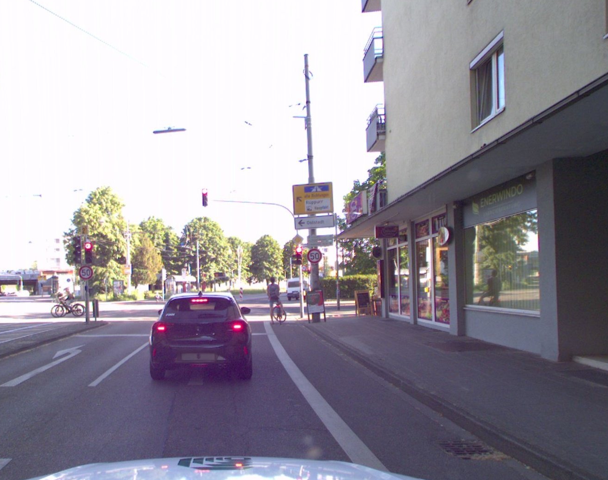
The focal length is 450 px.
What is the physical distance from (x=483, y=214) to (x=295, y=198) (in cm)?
870

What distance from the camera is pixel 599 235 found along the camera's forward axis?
8.18 metres

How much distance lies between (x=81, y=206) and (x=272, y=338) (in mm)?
50217

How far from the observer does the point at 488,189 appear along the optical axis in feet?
34.4

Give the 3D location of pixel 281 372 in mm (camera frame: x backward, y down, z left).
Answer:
(-7738, 2298, 438)

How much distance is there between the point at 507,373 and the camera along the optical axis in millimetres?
7083

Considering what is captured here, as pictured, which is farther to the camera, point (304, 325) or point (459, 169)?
point (304, 325)

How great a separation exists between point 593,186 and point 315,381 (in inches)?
207

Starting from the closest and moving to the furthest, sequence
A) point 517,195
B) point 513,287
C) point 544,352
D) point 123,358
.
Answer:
point 544,352 < point 123,358 < point 517,195 < point 513,287

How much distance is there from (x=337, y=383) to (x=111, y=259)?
184 feet

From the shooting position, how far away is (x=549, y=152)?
784cm

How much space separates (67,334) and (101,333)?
147cm

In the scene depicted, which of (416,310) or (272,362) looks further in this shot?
(416,310)

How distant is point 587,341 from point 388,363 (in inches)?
116

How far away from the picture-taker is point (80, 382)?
6.40 meters

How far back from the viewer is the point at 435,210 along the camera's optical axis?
42.0 ft

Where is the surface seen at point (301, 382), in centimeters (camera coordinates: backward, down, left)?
(-710, 224, 9)

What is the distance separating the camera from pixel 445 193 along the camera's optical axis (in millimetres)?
10757

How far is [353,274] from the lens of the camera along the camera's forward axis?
45.5 m

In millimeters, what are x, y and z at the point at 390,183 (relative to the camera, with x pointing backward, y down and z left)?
(-16746, -1858, -2724)

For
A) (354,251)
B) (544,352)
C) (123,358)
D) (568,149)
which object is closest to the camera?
(568,149)

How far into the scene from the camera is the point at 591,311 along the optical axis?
804cm

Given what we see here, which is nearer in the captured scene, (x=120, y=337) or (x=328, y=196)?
(x=120, y=337)
